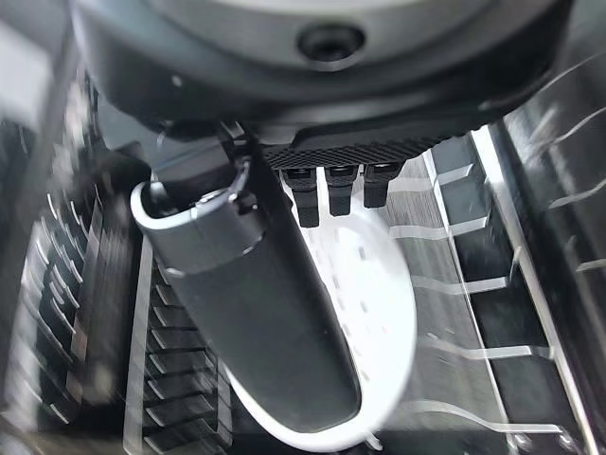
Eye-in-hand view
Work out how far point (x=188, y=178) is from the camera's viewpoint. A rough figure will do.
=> 6 centimeters
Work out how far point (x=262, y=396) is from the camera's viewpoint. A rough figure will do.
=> 9 centimeters
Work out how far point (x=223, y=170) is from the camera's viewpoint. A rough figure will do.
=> 6 centimeters
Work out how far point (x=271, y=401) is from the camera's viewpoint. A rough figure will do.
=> 10 centimeters
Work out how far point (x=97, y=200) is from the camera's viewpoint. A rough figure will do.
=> 28 centimeters
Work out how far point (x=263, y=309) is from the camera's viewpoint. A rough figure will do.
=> 8 centimeters
